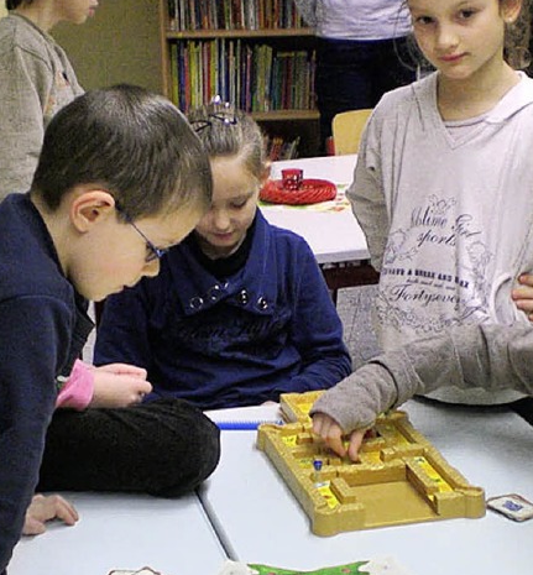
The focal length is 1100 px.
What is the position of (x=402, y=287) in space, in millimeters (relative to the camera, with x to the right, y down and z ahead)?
(222, 0, 1788)

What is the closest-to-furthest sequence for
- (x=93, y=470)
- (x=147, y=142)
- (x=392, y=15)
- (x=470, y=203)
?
(x=147, y=142) < (x=93, y=470) < (x=470, y=203) < (x=392, y=15)

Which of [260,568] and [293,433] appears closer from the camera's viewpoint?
[260,568]

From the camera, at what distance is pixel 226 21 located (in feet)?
17.4

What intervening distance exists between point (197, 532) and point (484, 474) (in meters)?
0.40

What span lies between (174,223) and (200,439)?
0.32 m

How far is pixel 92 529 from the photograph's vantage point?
4.31 ft

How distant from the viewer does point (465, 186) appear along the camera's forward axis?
1.74 m

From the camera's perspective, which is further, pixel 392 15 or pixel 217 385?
pixel 392 15

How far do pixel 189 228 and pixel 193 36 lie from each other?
421 cm

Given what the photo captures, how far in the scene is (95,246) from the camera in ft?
3.87

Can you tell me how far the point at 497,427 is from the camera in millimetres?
1593

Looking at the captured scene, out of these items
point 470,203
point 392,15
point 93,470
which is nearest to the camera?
point 93,470

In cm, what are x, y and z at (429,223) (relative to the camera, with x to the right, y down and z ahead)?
(26, -10, 177)

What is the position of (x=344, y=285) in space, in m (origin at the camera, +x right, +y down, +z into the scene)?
(0.20, -0.01, 2.77)

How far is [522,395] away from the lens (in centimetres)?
166

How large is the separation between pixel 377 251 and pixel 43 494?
0.85m

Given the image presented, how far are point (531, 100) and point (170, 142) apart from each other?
0.77 metres

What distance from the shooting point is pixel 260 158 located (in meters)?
1.93

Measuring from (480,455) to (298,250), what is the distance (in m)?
0.64

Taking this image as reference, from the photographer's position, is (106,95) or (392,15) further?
(392,15)

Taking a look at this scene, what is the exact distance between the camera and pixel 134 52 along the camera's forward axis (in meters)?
5.80

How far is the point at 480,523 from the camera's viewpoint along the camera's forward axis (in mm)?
1293
